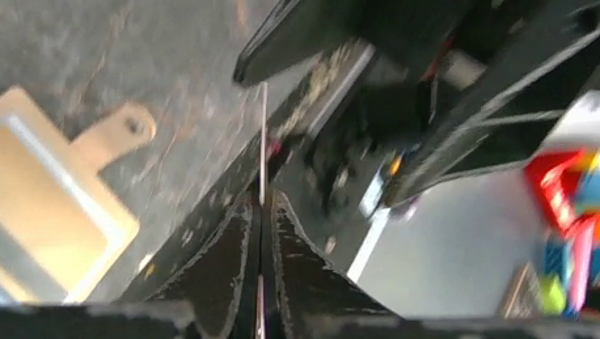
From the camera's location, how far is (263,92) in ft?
1.389

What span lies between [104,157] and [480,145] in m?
0.196

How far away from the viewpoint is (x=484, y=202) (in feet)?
2.336

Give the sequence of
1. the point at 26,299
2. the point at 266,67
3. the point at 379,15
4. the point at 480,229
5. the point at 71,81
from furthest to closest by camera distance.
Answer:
the point at 480,229, the point at 71,81, the point at 26,299, the point at 379,15, the point at 266,67

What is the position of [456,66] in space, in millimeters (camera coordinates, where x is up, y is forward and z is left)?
(43, 237, -65)

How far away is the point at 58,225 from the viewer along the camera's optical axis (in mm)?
281

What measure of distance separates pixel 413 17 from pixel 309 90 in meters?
0.254

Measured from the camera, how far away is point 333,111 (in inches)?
19.11

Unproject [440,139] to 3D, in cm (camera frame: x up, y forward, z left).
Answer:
(0.9, 17.0, -4.1)

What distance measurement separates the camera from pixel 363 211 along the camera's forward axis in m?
0.500

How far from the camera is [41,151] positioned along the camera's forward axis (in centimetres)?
27.9

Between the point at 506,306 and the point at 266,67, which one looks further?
the point at 506,306

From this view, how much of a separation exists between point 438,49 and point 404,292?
0.354 m

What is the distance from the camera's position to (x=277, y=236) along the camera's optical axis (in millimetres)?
110

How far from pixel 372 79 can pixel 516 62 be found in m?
0.351

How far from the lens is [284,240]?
0.107 meters

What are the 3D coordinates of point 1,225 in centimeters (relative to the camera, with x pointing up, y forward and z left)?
(-2.6, 26.0, 14.0)

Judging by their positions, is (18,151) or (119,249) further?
(119,249)

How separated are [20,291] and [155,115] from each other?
0.128m

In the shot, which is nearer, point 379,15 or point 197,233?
point 379,15

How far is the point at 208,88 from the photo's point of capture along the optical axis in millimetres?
379

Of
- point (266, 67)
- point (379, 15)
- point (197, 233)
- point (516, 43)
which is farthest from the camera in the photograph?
point (197, 233)

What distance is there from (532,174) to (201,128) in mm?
601
